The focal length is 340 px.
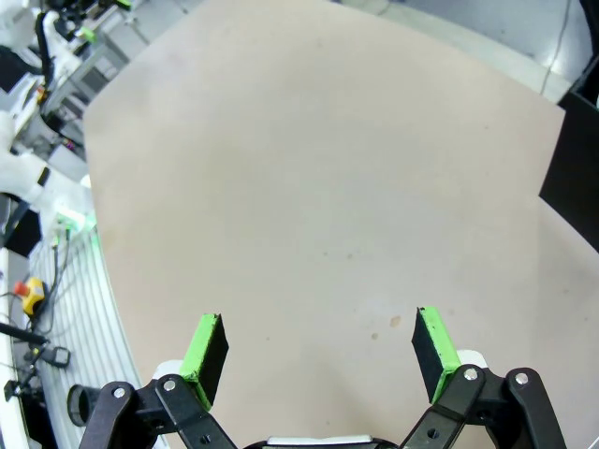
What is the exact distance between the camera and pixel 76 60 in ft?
5.36

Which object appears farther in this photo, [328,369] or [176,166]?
[176,166]

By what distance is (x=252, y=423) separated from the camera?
0.30m

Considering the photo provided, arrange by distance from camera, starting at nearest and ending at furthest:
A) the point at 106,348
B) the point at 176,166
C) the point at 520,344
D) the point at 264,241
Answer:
the point at 520,344 < the point at 264,241 < the point at 176,166 < the point at 106,348

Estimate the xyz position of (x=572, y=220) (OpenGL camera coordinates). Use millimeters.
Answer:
(253, 11, -244)

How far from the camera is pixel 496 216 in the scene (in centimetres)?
28.8

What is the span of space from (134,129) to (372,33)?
0.49m

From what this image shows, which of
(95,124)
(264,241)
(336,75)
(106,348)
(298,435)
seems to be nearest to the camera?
(298,435)

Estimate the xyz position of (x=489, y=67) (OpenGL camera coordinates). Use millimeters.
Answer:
(244, 213, -357)

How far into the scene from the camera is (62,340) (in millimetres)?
678

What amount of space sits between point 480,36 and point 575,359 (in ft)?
6.15

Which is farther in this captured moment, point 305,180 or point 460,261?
point 305,180

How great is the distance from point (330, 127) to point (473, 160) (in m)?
0.18

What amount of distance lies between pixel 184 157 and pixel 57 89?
189.9 cm

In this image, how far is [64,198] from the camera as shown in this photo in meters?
0.74

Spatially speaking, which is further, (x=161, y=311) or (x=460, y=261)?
(x=161, y=311)

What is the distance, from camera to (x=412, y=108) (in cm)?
37.6

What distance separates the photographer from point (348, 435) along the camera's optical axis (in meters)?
0.26

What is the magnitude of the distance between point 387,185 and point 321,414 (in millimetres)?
237

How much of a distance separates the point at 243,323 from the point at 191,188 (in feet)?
0.72

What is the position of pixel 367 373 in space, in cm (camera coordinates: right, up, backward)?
(5.9, -12.5, -27.9)

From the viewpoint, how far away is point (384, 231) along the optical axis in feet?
1.08

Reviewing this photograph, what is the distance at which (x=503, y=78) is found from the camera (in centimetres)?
34.2
